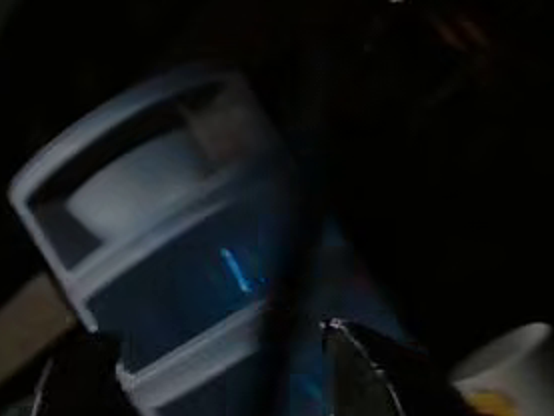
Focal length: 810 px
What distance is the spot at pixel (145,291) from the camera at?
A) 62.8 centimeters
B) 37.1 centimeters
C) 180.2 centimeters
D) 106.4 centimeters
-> A)
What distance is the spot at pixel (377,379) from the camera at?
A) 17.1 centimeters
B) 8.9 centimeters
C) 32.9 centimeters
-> B)
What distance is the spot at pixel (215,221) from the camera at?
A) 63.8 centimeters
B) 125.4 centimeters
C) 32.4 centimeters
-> A)
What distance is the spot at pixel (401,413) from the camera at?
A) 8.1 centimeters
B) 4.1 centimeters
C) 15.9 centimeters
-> A)
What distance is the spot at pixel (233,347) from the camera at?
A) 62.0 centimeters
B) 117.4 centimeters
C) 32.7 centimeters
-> A)
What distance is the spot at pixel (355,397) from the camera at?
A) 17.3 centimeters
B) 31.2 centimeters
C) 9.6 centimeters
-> C)
